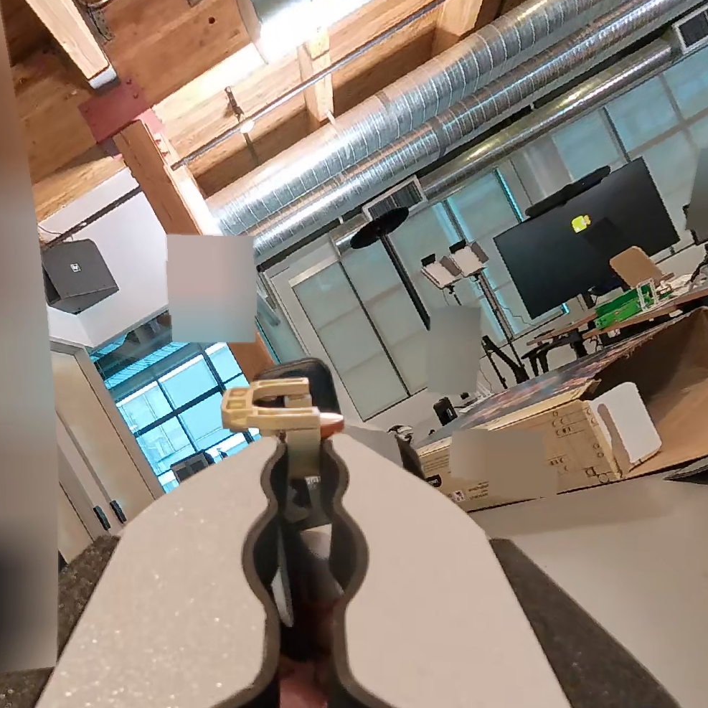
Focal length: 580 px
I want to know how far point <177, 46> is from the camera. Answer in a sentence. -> The depth is 339 centimetres.
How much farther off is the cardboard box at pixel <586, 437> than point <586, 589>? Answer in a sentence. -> The gap is 16 centimetres.
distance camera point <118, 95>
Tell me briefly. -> 334 centimetres.
